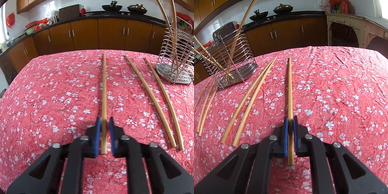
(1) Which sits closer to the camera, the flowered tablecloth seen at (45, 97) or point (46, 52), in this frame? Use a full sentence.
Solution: Of the two, the flowered tablecloth seen at (45, 97) and point (46, 52), the one nearest the camera is the flowered tablecloth seen at (45, 97).
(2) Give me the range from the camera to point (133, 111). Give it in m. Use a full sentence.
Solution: Point (133, 111) appears at a camera distance of 0.13 meters.
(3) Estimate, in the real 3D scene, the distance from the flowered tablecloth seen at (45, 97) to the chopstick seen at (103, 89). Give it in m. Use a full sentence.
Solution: As the crow flies, the flowered tablecloth seen at (45, 97) to the chopstick seen at (103, 89) is 0.12 meters.
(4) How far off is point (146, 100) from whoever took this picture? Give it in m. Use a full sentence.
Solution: Along the camera's viewing axis, point (146, 100) is 0.14 meters out.
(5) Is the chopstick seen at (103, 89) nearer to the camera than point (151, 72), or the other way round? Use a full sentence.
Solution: From the camera's viewpoint, the closer of point (151, 72) and the chopstick seen at (103, 89) is the chopstick seen at (103, 89).
